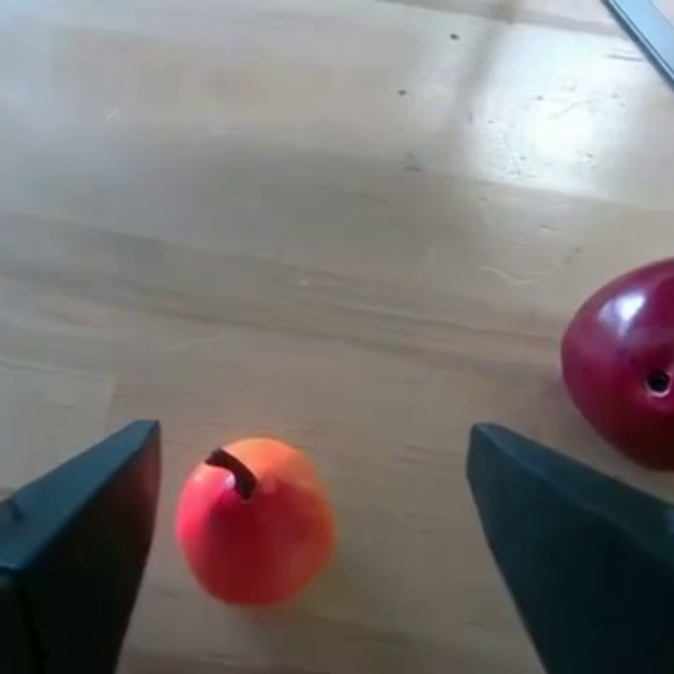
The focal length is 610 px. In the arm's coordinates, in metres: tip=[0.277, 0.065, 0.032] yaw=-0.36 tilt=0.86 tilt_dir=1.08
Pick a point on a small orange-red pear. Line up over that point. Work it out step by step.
Small orange-red pear: pixel (251, 521)
Spot straight below the gripper: (299, 468)
Offset right in the image: about -0.010 m
Offset up in the image: about -0.011 m
Image right, in the arm's axes = (cos(yaw), sin(yaw)) = (cos(-0.36), sin(-0.36)) = (0.936, -0.352)
Image up, in the arm's axes = (-sin(yaw), cos(yaw)) = (0.352, 0.936)
Move = offset right * image right + offset up * image up = -0.010 * (0.936, -0.352) + (-0.011) * (0.352, 0.936) = (-0.013, -0.007) m
Goal = tip + move = (0.277, 0.065) + (-0.013, -0.007) = (0.264, 0.058) m
Length of the move = sqrt((-0.013)^2 + (-0.007)^2) = 0.015 m
Lined up already (within 0.02 m)? 0.015 < 0.02, so yes
